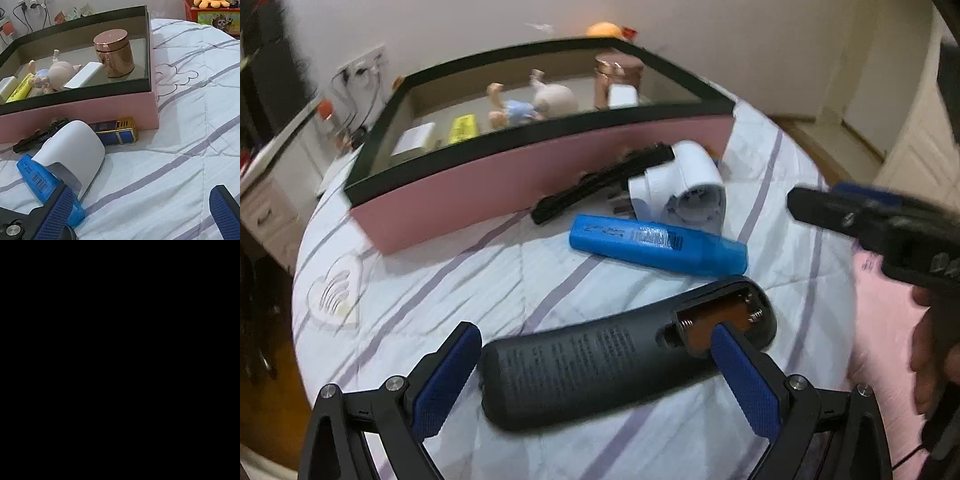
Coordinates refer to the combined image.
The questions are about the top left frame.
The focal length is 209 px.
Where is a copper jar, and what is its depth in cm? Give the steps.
Position in the image: (114, 54)
Opposite edges: (98, 57), (131, 50)
Size in the image = sqrt((131 - 98)^2 + (57 - 50)^2) = 34 px
Physical size: about 4.2 cm
Depth = focal length * physical size / size in the image = 209 * 4.2 / 34 = 25.8 cm
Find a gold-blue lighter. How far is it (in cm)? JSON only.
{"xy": [118, 132], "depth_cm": 19.2}
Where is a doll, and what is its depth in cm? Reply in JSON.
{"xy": [58, 74], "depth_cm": 24.5}
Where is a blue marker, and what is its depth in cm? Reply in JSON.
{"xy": [42, 179], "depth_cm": 17.4}
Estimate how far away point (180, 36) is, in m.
0.327
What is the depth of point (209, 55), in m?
0.278
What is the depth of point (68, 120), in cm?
20.0
